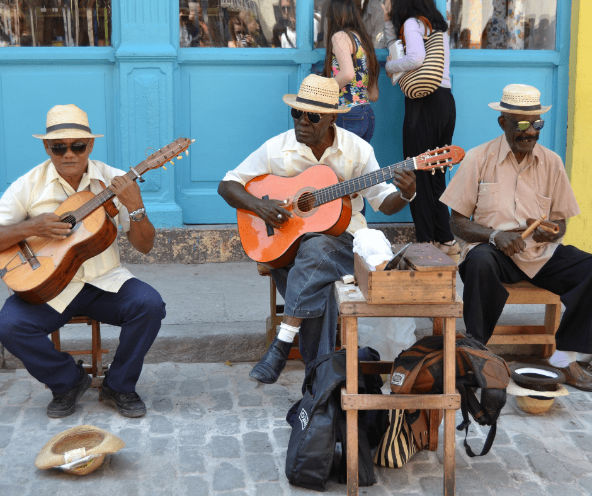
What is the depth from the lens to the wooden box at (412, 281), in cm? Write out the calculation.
Opposite edges: (353, 273), (456, 273)
Real span parallel to the image plane ≈ 38.8 cm
Span in pixels = 456 − 353 = 103 px
Focal length ≈ 690 px
Distance = focal length × real span ÷ span in pixels = 690 × 38.8 ÷ 103 = 259.9 cm
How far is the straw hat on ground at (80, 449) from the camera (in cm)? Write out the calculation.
Opposite edges: (35, 464), (124, 444)
Real span parallel to the image plane ≈ 37.6 cm
Span in pixels = √((124 − 35)² + (464 − 444)²) = 91 px
Distance = focal length × real span ÷ span in pixels = 690 × 37.6 ÷ 91 = 285.1 cm
